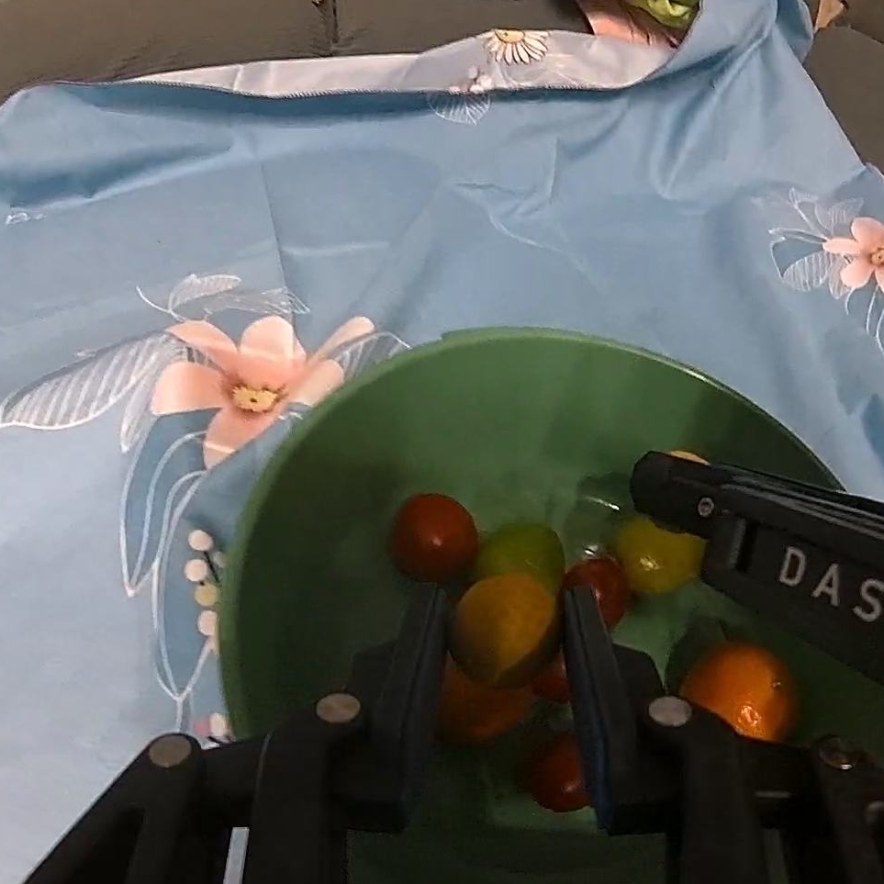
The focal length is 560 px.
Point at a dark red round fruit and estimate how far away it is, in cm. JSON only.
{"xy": [435, 539], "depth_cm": 19.5}
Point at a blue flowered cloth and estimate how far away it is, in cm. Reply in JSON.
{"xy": [58, 323], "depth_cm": 23.7}
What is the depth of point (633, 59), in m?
0.433
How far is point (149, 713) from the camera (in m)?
0.148
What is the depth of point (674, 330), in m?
0.358
